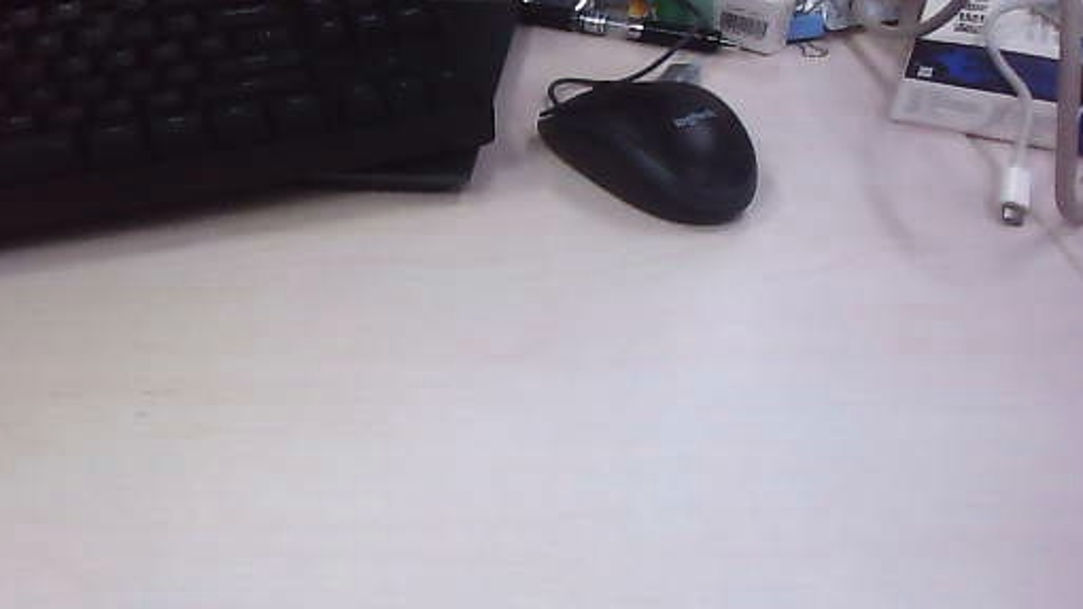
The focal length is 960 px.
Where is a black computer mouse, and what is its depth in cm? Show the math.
Position in the image: (665, 147)
Endpoints: (583, 95), (752, 197)
Apparent size = √((752 - 583)² + (197 - 95)²) = 197 px
True size ≈ 8.5 cm
Depth = focal length · true size / apparent size = 960 · 8.5 / 197 = 41.4 cm
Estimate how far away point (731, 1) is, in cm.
52.8
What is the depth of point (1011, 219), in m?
0.385
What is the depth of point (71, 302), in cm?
36.0
